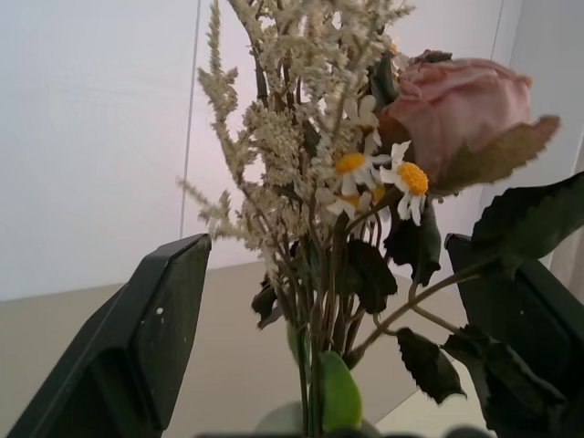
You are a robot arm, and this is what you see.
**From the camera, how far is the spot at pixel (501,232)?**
Depth: 0.080 meters.

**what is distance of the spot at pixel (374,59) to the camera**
0.090 meters, roughly.

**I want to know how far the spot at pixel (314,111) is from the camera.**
The depth is 0.091 meters.

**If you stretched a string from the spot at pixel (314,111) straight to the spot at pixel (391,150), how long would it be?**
It comes to 0.022 meters.

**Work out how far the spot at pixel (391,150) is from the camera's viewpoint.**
0.093 meters from the camera.

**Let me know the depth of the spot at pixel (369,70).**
0.093 meters from the camera.

